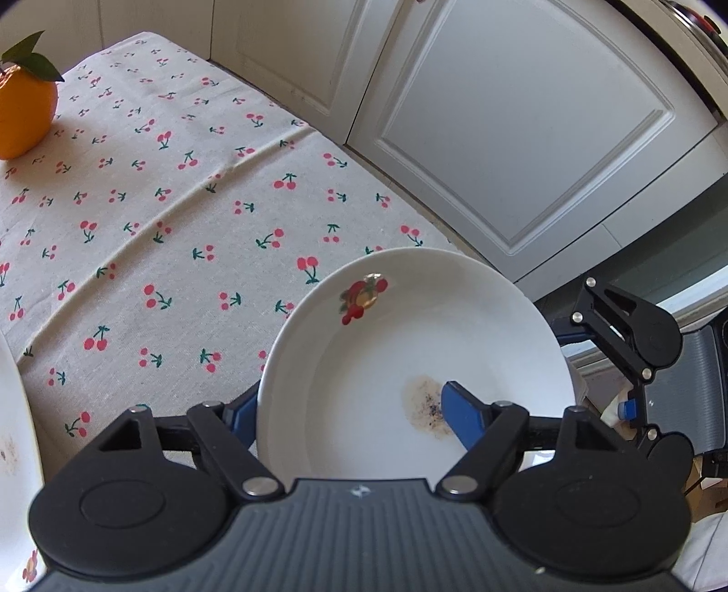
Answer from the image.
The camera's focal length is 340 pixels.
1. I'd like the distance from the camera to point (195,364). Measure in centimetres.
15 centimetres
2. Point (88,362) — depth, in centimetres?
13 centimetres
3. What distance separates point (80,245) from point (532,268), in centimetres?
86 centimetres
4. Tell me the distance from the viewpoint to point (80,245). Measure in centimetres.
15 centimetres
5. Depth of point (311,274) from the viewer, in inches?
8 inches
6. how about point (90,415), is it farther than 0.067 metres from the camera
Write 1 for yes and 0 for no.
1
